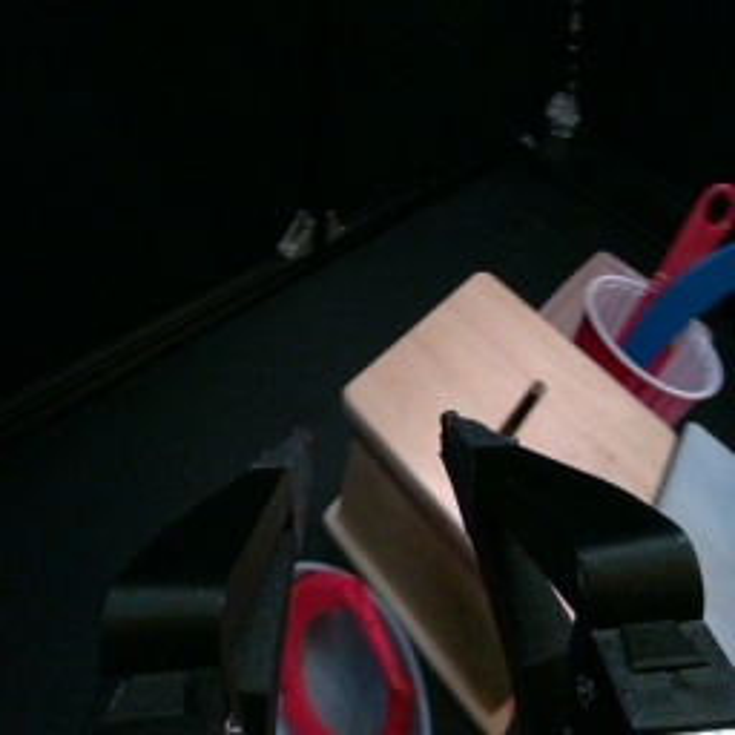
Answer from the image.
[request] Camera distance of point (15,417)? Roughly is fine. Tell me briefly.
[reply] Around 36 cm.
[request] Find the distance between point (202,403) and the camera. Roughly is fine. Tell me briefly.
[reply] It's 41 cm away.
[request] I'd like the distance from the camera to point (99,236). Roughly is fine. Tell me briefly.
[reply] The depth is 37 cm.
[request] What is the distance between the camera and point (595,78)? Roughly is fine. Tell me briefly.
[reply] Roughly 93 cm.
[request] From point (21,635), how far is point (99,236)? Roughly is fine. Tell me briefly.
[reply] It's about 23 cm.
